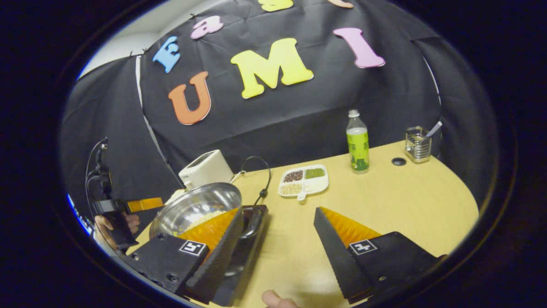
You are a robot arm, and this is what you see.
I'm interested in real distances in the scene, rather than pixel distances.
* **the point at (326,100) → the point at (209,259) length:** 70 cm
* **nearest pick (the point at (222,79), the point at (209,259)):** the point at (209,259)
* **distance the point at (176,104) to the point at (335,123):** 89 cm
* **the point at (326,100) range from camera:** 60 cm
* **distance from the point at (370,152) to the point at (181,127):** 99 cm
